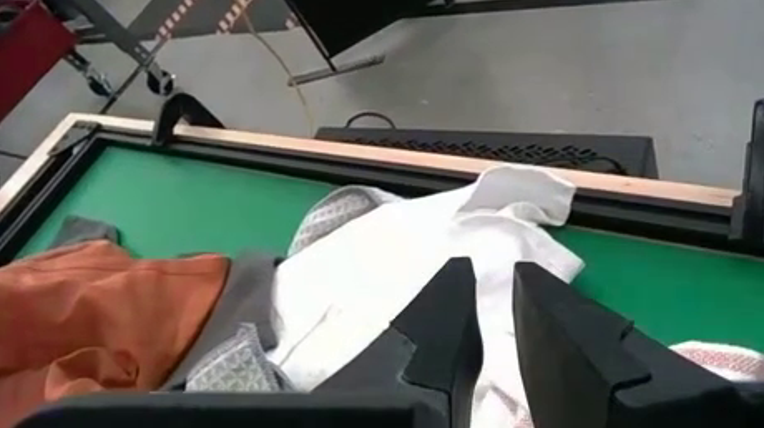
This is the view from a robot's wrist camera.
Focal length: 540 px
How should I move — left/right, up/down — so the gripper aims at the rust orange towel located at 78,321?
left 262 millimeters; down 157 millimeters
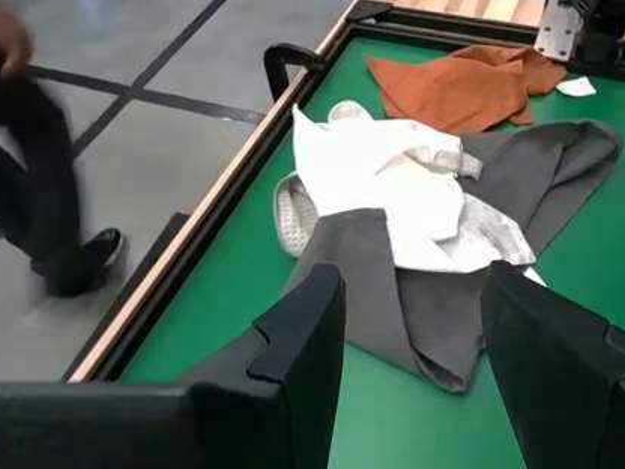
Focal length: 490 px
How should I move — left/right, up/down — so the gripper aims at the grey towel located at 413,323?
right 32 millimeters; down 200 millimeters
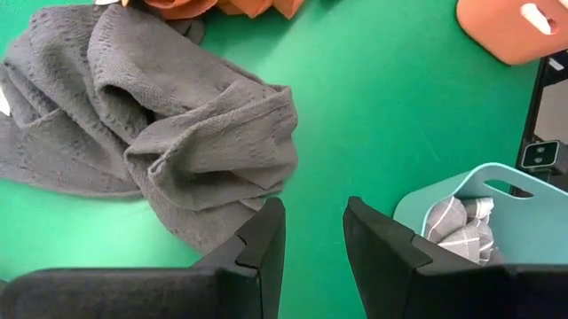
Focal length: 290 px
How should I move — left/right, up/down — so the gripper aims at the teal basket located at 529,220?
right 271 millimeters; down 120 millimeters
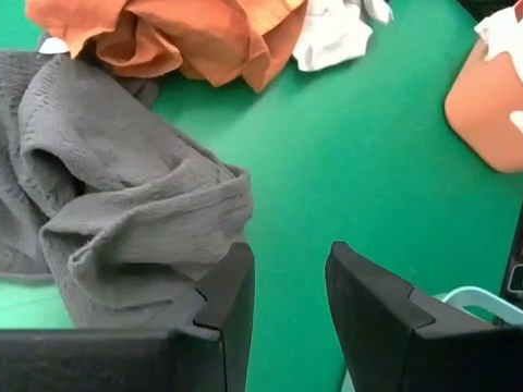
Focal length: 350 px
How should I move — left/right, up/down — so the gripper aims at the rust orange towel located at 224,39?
left 38 millimeters; up 82 millimeters
